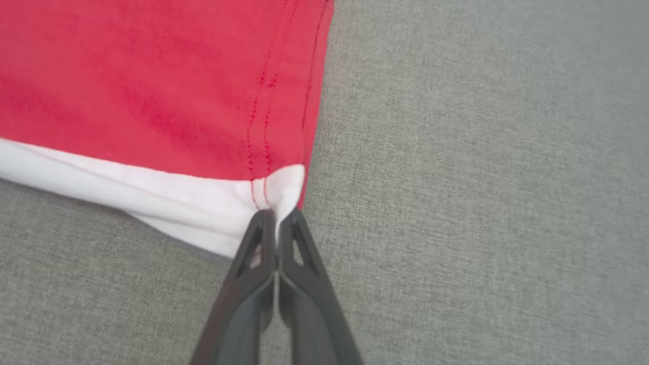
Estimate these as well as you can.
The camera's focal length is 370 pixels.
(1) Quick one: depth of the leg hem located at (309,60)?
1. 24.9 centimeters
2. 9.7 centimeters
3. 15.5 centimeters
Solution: 3
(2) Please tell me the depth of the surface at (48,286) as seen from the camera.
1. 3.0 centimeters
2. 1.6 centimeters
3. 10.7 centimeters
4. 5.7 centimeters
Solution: 3
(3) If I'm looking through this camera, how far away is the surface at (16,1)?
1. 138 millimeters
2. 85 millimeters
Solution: 1
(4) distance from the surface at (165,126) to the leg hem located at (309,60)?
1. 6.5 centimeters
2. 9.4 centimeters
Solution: 1
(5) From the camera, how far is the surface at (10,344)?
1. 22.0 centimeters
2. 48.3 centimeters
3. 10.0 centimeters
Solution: 3
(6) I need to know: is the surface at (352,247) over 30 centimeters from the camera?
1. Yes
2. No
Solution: 2
